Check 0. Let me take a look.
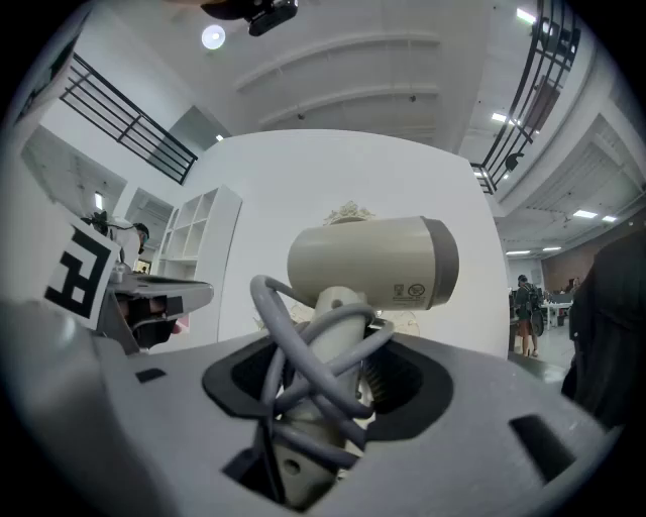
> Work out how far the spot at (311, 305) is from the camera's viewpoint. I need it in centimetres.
11.4cm
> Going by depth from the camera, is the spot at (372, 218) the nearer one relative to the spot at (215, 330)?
yes
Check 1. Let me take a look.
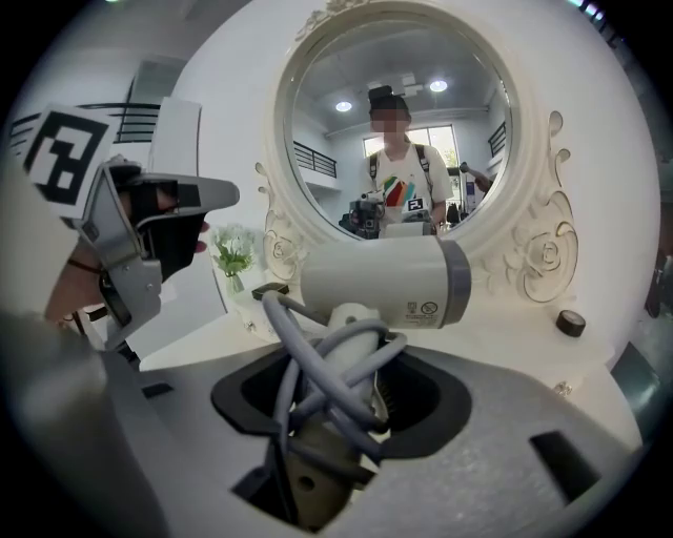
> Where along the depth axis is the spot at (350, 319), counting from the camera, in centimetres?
9.8cm
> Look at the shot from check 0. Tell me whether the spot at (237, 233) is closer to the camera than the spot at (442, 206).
no
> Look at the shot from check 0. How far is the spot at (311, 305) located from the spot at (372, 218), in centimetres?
73.4cm
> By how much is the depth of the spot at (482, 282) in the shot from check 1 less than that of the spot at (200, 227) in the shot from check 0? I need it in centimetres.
86.5cm
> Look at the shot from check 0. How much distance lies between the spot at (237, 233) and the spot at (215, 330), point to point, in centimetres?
78.9cm
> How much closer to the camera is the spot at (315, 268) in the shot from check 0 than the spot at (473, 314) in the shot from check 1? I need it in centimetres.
8.9cm
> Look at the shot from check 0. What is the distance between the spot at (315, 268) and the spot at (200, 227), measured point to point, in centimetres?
143.8cm
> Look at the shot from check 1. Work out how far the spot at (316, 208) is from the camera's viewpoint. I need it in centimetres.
33.2cm
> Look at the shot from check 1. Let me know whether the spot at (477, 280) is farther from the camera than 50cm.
no
